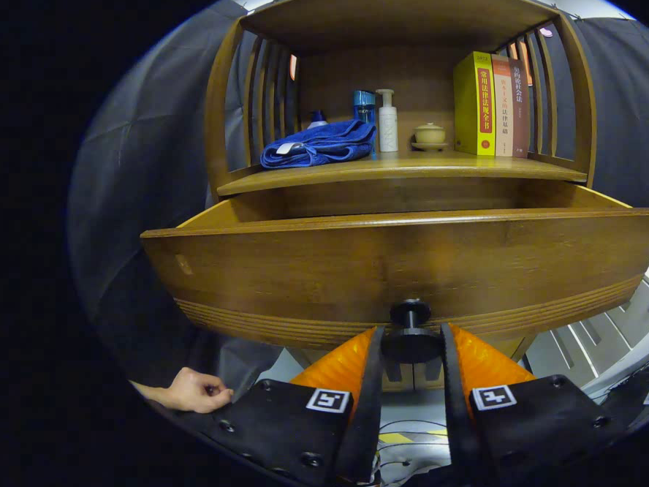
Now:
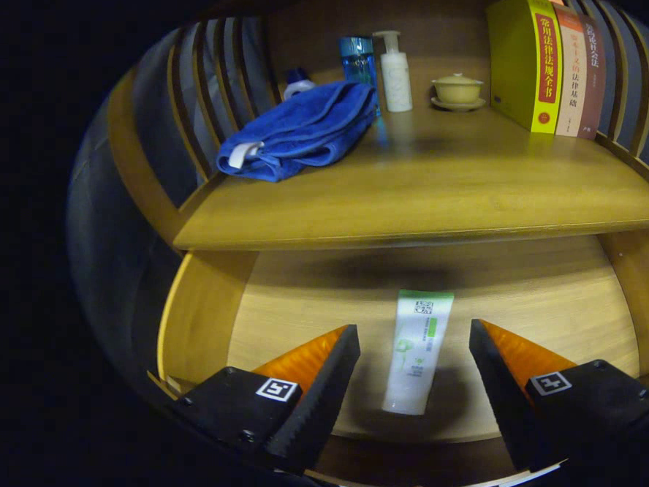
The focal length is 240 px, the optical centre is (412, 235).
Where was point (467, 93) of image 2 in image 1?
[436, 135]
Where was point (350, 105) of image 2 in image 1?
[360, 132]
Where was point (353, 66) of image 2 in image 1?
[360, 113]
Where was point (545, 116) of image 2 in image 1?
[486, 143]
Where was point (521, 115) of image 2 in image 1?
[471, 147]
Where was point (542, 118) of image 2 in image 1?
[484, 144]
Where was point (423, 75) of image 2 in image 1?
[407, 126]
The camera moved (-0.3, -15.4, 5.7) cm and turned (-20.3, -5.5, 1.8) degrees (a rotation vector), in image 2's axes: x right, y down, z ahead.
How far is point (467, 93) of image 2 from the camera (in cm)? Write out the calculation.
Same point in image 1: (436, 135)
Lens distortion: too large to triangulate
Depth by eye ~ 37.3 cm
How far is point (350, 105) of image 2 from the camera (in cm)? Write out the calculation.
Same point in image 1: (360, 132)
Lens distortion: too large to triangulate
Depth by eye ~ 26.7 cm
